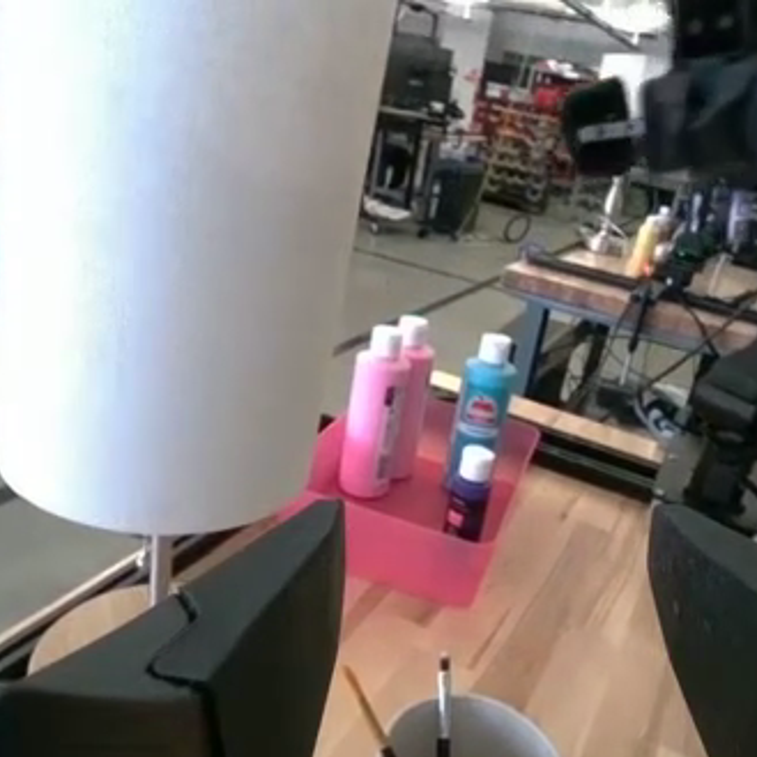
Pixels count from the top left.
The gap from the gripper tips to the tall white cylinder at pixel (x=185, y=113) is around 223 millimetres.
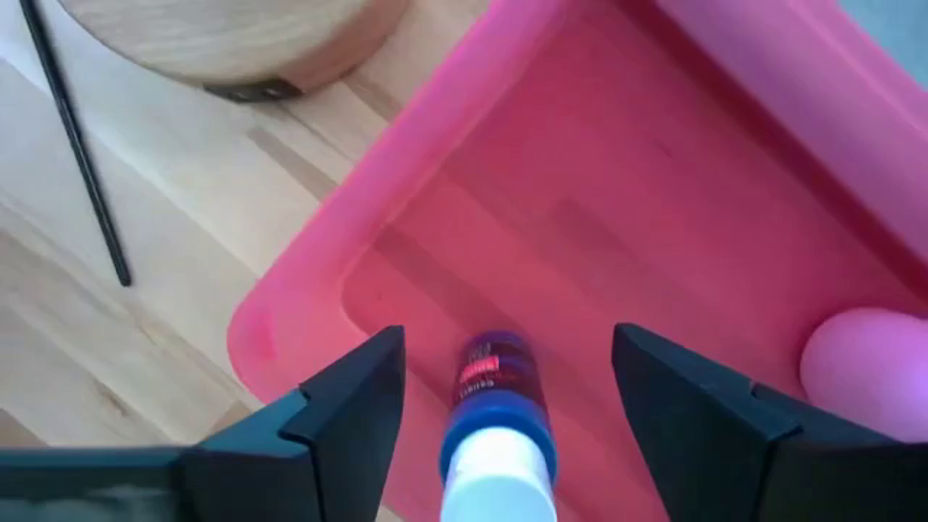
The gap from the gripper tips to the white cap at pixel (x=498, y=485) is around 33 millimetres.
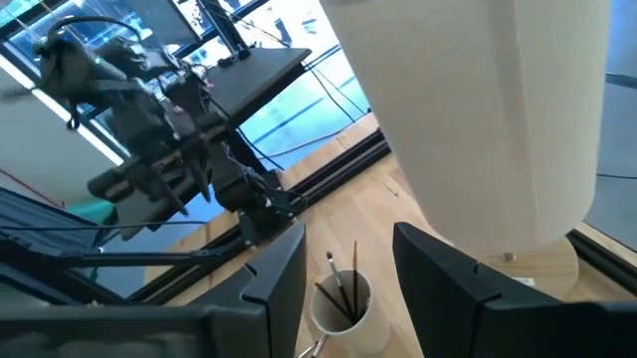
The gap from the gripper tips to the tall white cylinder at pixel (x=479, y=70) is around 113 millimetres.
